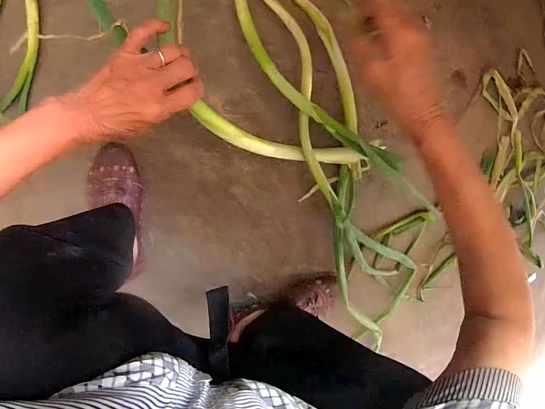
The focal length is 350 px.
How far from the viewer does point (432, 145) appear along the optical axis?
0.863 feet

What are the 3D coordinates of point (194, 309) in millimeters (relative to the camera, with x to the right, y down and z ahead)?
(-129, 184, 577)

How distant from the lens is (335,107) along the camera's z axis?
44.0 centimetres

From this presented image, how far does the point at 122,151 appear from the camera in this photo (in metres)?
0.446

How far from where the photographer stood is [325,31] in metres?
0.388

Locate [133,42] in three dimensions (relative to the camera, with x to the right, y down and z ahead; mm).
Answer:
(-114, -138, 256)

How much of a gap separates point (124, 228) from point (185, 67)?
201 mm

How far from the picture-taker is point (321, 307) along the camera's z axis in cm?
56.8

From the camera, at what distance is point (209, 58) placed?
41.8 centimetres

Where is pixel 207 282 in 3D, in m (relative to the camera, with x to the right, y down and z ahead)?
(-0.103, 0.129, 0.559)

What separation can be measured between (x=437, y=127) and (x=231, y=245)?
36.0cm

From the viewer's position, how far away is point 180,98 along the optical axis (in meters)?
0.293

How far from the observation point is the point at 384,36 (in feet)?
0.834

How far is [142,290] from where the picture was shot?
56.2 centimetres

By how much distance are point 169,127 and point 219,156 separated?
3.32 inches
